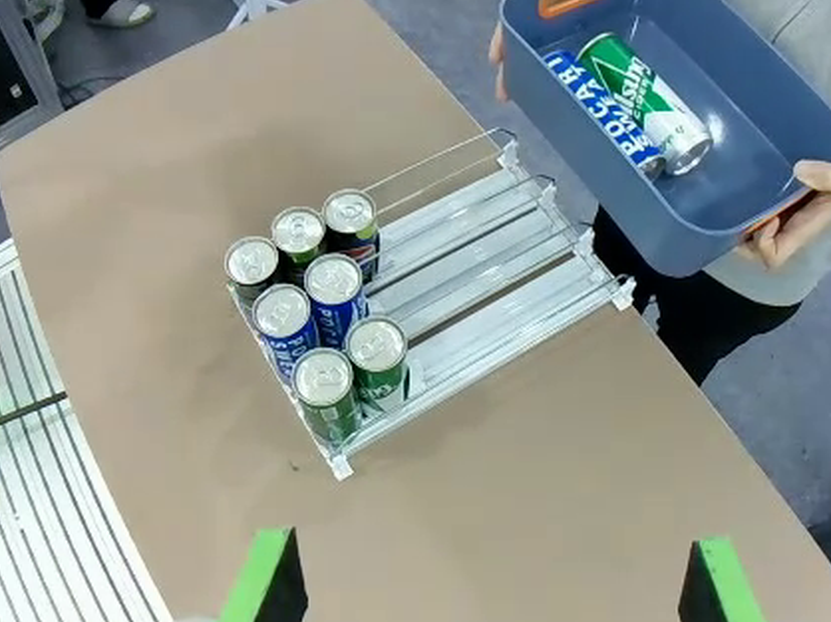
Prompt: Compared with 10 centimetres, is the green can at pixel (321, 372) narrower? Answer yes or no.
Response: yes

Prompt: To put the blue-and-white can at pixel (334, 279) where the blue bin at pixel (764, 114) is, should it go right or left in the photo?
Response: right

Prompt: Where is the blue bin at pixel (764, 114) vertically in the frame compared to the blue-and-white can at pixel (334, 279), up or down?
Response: up

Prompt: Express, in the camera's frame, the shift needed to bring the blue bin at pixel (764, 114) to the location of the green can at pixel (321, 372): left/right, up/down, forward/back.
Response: 39.8 centimetres to the left / 23.8 centimetres down / 1.7 centimetres back

